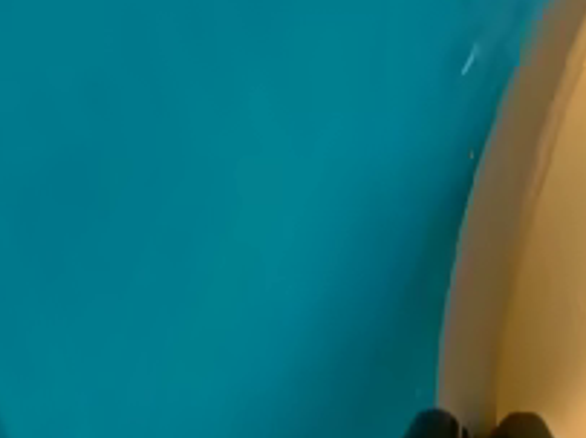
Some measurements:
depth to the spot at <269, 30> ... 28.0 cm.
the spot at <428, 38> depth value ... 27.0 cm.
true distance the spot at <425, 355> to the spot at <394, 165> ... 5.6 cm.
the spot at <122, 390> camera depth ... 29.7 cm.
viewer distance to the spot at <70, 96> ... 29.5 cm.
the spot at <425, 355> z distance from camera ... 27.6 cm.
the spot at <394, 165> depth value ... 27.4 cm.
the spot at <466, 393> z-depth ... 9.3 cm.
